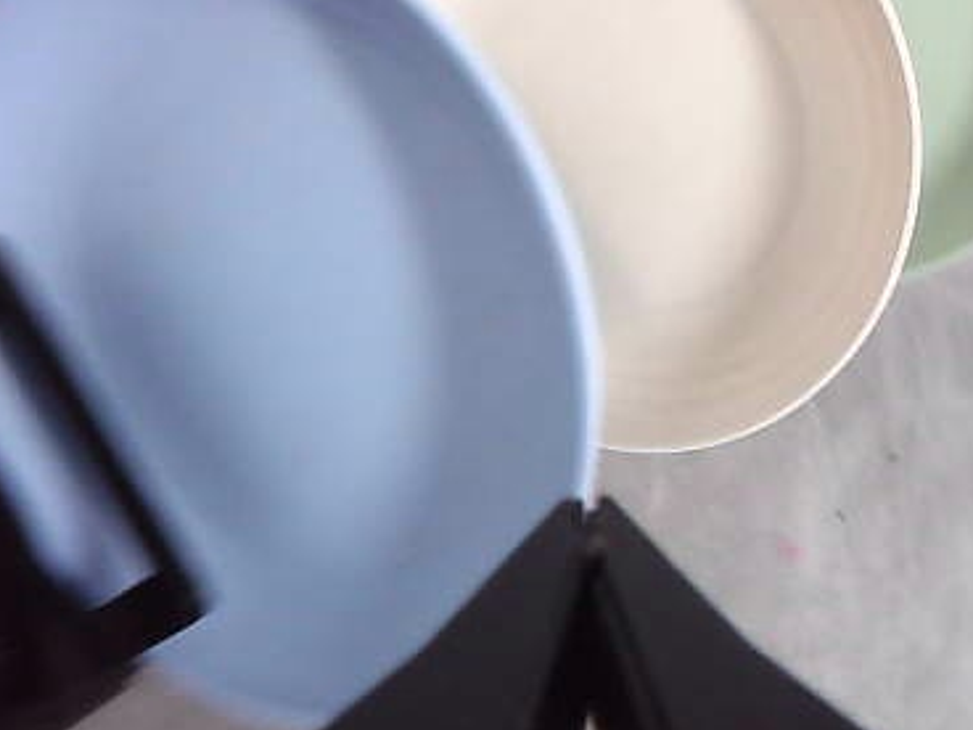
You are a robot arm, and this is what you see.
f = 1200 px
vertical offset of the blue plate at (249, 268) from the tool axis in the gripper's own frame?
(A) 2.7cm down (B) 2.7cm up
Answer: A
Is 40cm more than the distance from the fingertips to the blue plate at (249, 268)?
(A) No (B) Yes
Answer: B
